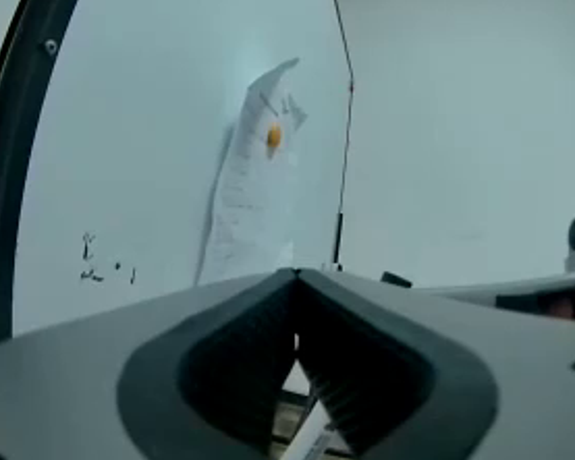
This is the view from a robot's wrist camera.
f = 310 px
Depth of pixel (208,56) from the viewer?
About 0.20 m.

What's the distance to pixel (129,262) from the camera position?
About 0.18 m.

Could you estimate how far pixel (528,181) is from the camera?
About 1.36 m.

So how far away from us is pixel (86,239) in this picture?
About 0.14 m.

